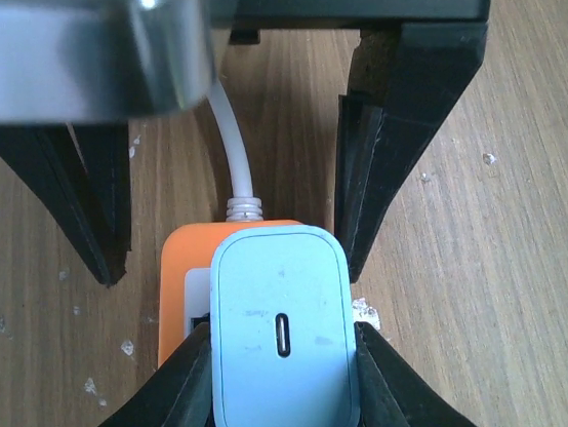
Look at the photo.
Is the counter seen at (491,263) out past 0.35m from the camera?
no
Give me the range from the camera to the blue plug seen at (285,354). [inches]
3.0in
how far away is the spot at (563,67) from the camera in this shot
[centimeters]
17.3cm
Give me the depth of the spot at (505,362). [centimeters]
14.4cm
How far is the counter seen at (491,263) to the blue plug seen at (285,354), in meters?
0.109m
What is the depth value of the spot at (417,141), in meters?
0.095m
